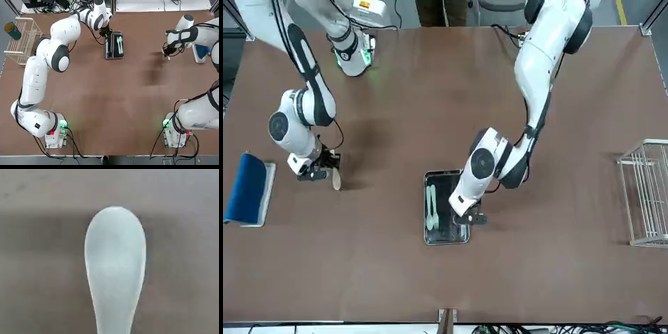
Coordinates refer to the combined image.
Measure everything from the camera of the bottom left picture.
- Distance of the cream spoon near 114,272 relative to the surface at 51,229?
A: 8.6 cm
B: 12.2 cm
C: 6.0 cm
- A: 8.6 cm
- How far is the surface at 190,187 located from the surface at 215,249?
A: 2.4 cm
B: 1.2 cm
C: 4.9 cm
- C: 4.9 cm
- Where along the depth axis is the cream spoon near 114,272, counting from the camera?
A: 14.2 cm
B: 31.0 cm
C: 21.0 cm
- A: 14.2 cm
- So which is further, the surface at 190,187 or the surface at 142,267?
A: the surface at 142,267
B: the surface at 190,187
- B: the surface at 190,187
- From this vantage point, how far off is the surface at 204,176?
A: 18.9 cm
B: 10.2 cm
C: 3.0 cm
D: 5.5 cm
- A: 18.9 cm
- What's the camera depth reading for the surface at 215,249?
A: 94.4 cm
B: 43.2 cm
C: 19.8 cm
D: 206.1 cm
- C: 19.8 cm
- Tell me how far into the scene the surface at 165,209 sits, measured from the camera.
A: 11.1 cm
B: 19.6 cm
- B: 19.6 cm
- Compute the norm of the vector from the surface at 214,259 to the surface at 165,209.
A: 2.2 cm
B: 1.4 cm
C: 5.2 cm
D: 3.4 cm
- C: 5.2 cm
